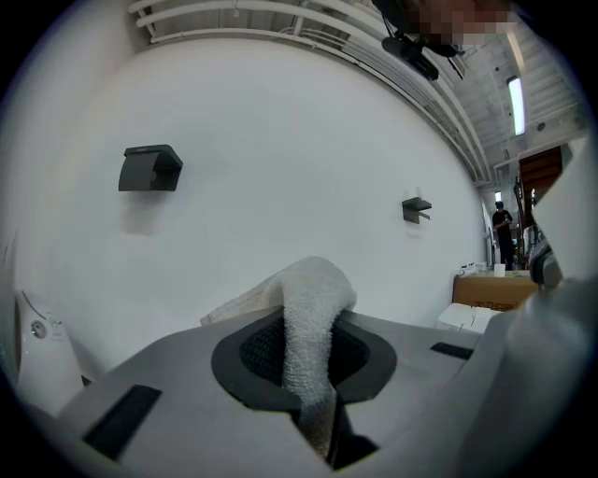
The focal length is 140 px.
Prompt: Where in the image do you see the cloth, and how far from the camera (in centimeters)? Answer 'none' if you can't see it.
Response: (312,302), 8cm

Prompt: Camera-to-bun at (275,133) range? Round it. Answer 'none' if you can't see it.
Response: none

